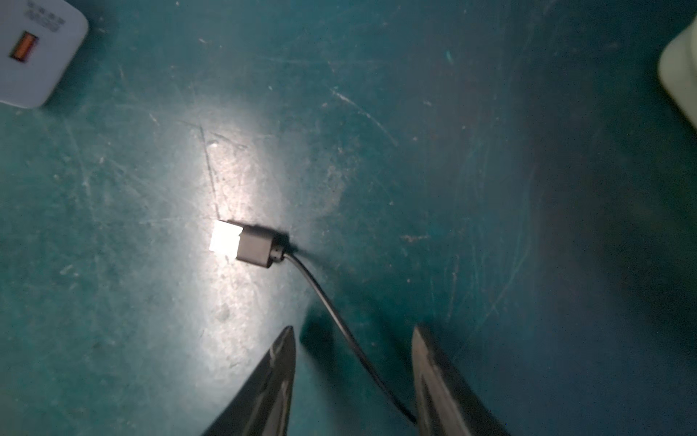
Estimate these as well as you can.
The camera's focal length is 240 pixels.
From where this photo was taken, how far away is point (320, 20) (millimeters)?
108
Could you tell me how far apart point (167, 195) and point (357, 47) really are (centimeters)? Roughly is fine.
10
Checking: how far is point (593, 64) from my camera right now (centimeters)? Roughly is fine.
10
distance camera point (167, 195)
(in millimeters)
109
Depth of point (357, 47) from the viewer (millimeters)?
106
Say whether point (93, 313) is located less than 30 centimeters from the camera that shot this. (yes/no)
yes
